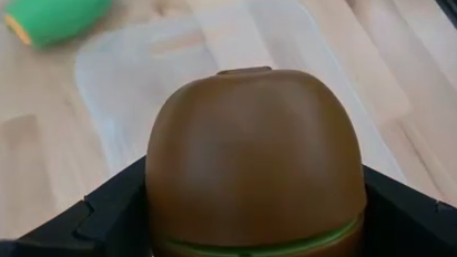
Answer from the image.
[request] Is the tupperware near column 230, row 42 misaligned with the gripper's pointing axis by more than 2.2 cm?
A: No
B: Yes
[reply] A
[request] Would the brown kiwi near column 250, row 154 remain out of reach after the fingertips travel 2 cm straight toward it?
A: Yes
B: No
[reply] A
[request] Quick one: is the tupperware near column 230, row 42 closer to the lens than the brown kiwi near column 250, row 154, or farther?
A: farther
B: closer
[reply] A
